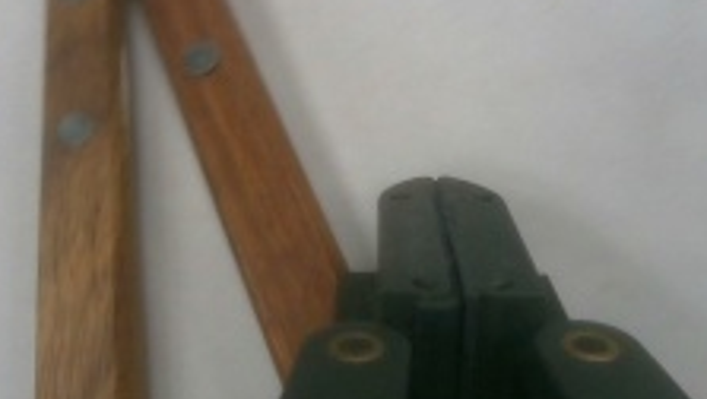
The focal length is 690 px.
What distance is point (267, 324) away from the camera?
0.089 m

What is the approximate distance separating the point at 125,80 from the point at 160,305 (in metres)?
0.038

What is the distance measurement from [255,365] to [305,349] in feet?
0.159

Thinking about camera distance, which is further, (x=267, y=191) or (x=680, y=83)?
(x=680, y=83)

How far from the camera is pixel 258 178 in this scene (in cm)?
9.3

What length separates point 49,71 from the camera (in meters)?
0.102

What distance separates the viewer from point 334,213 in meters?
0.118

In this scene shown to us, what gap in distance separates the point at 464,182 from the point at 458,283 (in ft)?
0.133

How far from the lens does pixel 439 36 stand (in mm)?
123

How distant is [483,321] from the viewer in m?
0.073

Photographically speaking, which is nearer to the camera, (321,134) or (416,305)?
(416,305)

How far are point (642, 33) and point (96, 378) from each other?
0.333 feet

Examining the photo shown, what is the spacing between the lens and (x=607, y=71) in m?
0.116

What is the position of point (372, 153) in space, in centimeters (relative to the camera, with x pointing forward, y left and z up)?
(11.9, -0.3, 0.8)

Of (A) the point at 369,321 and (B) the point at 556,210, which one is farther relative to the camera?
(B) the point at 556,210

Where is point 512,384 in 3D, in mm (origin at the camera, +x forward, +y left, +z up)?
(74, -17, -20)

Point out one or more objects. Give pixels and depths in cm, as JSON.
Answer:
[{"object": "knife", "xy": [226, 134], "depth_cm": 9.6}, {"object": "fork", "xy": [84, 201], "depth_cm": 9.6}]

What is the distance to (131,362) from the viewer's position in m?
0.104
